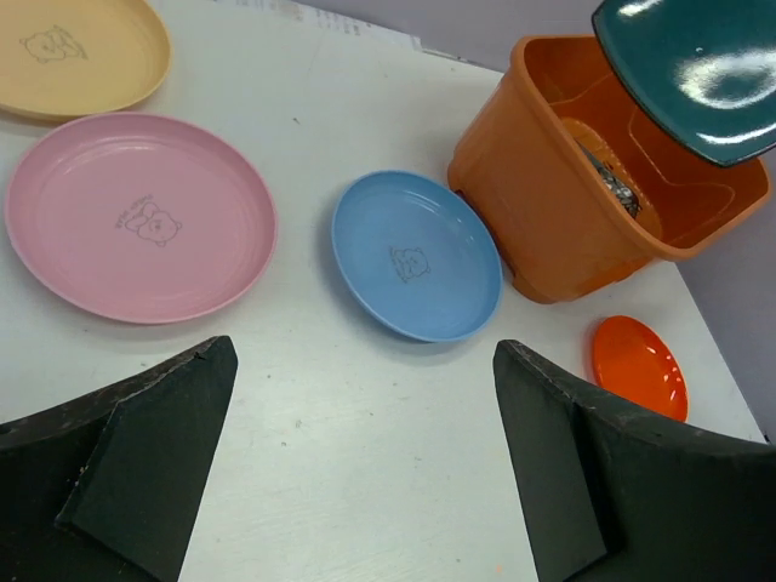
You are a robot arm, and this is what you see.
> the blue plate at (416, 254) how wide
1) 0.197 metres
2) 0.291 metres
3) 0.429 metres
1
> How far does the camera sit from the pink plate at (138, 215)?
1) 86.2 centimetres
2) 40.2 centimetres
2
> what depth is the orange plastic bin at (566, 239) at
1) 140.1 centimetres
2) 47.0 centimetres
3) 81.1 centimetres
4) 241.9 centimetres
2
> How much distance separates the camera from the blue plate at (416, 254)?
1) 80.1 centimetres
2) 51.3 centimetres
2
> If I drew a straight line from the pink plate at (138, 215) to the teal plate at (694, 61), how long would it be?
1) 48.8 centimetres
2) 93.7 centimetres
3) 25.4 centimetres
1
